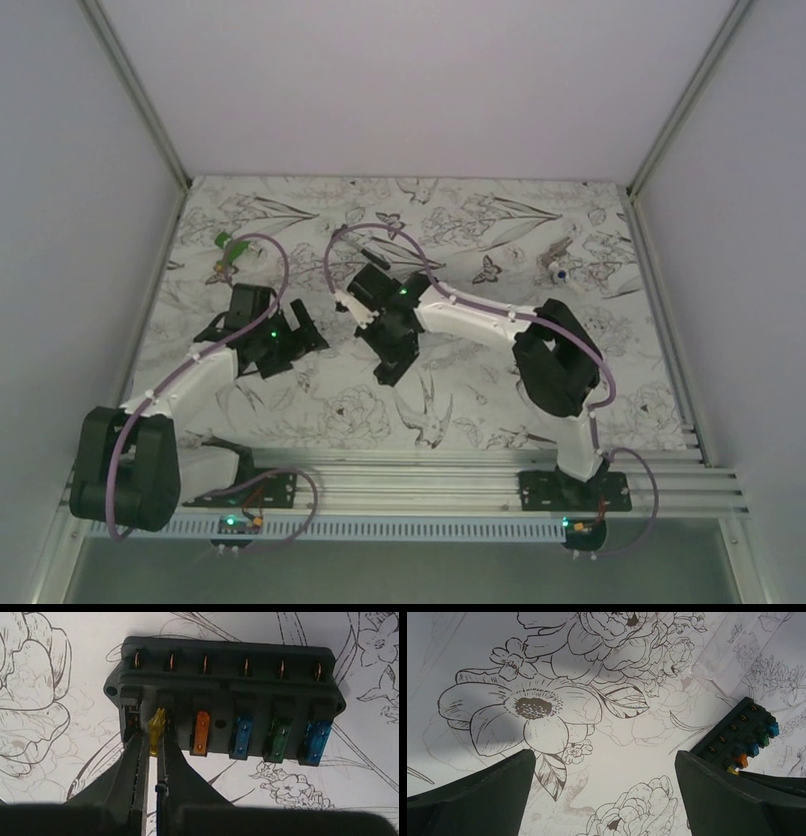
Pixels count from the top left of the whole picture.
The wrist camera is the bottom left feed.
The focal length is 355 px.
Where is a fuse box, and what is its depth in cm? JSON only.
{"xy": [226, 696], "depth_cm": 14.6}
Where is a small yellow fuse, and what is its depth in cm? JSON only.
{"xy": [156, 724], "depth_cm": 14.1}
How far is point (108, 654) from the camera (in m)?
0.17
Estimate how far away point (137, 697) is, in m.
0.15
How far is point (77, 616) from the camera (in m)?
0.17
